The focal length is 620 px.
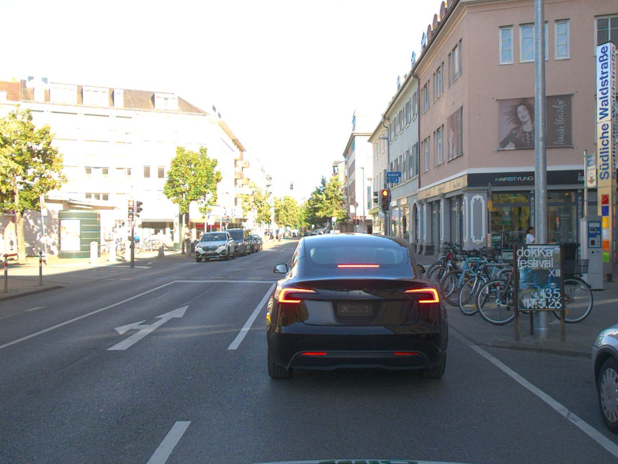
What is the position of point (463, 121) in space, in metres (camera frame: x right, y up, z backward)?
(7.02, 4.78, -28.05)

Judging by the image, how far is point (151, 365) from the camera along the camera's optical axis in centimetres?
718

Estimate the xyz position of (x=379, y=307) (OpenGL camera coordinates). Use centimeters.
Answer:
(65, -66, -571)

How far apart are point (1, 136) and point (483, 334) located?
18789 millimetres

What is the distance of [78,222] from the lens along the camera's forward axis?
36797 mm

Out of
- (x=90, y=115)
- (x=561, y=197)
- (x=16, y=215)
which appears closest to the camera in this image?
(x=561, y=197)

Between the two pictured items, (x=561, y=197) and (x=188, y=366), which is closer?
(x=188, y=366)

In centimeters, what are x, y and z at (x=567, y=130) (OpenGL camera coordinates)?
(1081, 406, -2565)

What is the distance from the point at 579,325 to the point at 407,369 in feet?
13.6

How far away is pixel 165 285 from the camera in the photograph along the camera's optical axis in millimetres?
18219

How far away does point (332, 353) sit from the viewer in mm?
5678

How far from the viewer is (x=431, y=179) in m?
35.9

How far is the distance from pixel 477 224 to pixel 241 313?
58.1ft

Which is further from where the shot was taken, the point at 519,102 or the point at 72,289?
the point at 519,102

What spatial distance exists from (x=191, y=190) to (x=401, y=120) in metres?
16.7

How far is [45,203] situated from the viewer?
34527mm

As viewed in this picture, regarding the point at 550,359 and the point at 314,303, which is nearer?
the point at 314,303

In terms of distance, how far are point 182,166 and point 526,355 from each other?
38.3m

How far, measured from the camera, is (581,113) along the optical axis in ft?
83.7

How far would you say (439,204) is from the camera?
34.9m

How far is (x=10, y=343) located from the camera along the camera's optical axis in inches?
358

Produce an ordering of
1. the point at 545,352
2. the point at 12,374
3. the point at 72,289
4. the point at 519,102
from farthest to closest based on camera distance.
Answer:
the point at 519,102 → the point at 72,289 → the point at 545,352 → the point at 12,374

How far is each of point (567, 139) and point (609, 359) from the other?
22.8 meters
